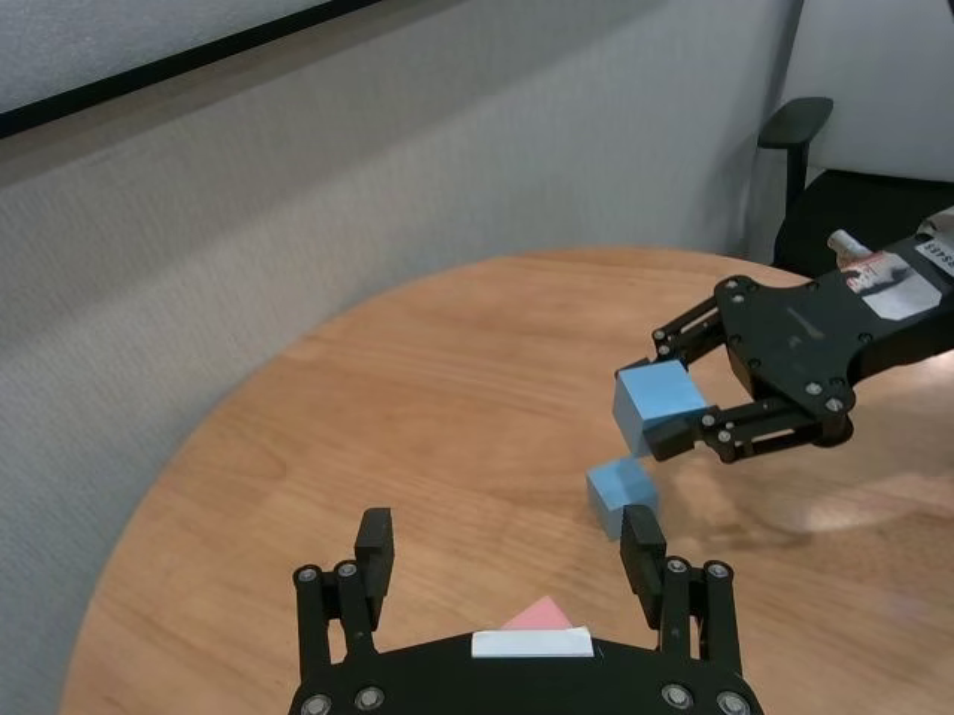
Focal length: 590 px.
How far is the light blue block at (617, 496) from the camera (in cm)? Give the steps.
Actual size ≈ 3.5 cm
Edges: (594, 509), (649, 479)
Size in the image = √((649 − 594)² + (509 − 479)²) = 63 px
Depth = focal length × actual size / size in the image = 590 × 3.5 / 63 = 32.8 cm
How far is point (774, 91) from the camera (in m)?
1.252
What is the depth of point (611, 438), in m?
0.390
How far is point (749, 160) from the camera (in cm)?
127.6
